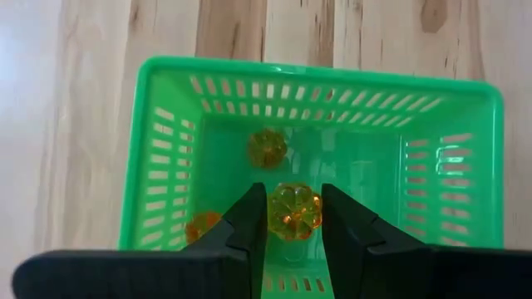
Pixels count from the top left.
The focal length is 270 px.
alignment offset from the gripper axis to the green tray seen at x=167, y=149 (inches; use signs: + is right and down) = [-2.3, -0.5]
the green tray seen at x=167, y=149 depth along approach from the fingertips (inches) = 1.0
